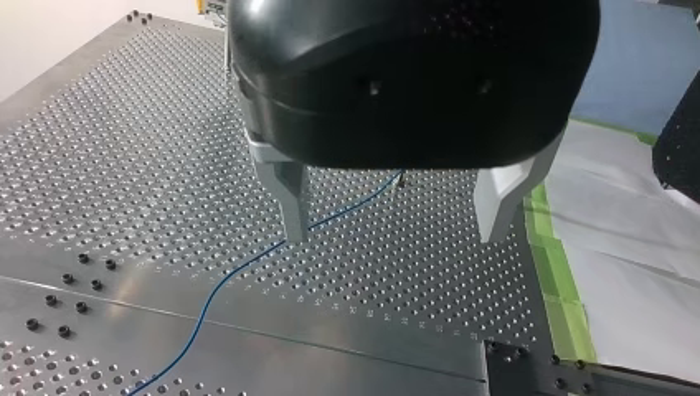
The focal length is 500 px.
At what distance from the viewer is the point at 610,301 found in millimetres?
655

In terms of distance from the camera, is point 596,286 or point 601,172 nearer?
point 596,286

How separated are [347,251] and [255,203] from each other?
142 millimetres

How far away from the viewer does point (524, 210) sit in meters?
0.77

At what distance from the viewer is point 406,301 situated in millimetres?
585

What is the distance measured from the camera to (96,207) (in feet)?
1.99

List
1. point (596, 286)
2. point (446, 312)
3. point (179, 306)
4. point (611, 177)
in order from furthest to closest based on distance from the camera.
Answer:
point (611, 177)
point (596, 286)
point (446, 312)
point (179, 306)

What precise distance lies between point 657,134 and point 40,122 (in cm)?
117.5

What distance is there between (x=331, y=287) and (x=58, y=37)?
4.798 ft

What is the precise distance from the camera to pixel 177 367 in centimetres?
47.1

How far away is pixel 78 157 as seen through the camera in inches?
26.39

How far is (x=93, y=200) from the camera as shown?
61.4 centimetres

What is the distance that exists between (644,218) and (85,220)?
2.711 feet

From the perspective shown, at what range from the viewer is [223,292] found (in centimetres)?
54.5

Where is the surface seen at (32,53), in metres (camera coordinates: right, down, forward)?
(-1.029, -0.510, 1.596)

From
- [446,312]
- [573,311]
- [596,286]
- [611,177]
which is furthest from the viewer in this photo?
[611,177]

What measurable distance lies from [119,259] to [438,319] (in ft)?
1.18

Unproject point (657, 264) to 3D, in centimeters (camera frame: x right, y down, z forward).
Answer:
(44.1, 7.5, 73.6)

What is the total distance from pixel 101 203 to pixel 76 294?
142mm

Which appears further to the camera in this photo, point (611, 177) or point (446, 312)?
point (611, 177)

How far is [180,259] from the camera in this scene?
56.9cm

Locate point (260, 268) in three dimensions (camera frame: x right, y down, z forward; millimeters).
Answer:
(-111, 63, 581)

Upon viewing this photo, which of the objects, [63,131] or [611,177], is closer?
[63,131]
